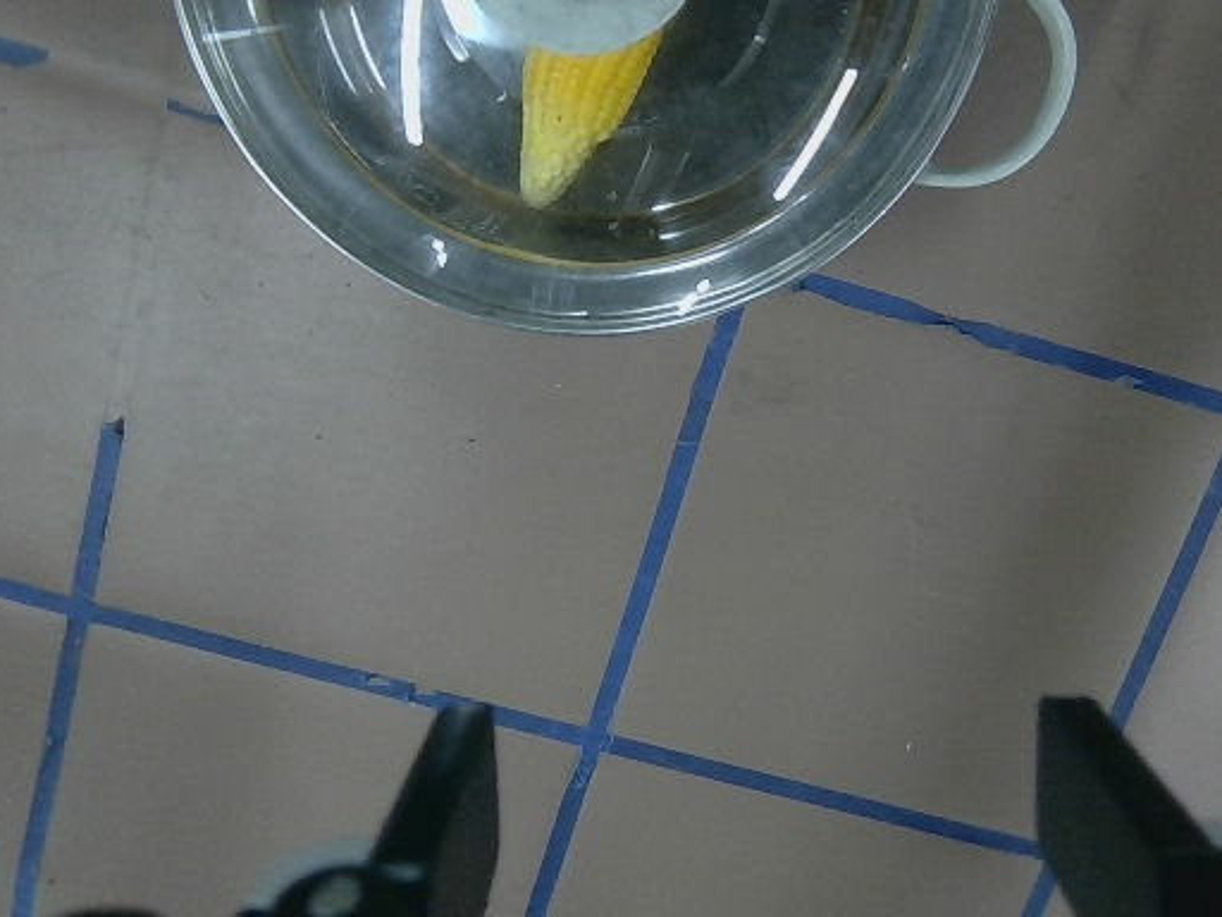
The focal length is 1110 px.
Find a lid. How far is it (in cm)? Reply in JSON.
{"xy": [593, 46], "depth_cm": 29.5}
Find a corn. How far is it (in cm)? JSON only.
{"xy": [576, 99], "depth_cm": 37.1}
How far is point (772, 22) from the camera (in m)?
0.416
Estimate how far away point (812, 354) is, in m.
0.486
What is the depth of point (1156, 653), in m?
0.522
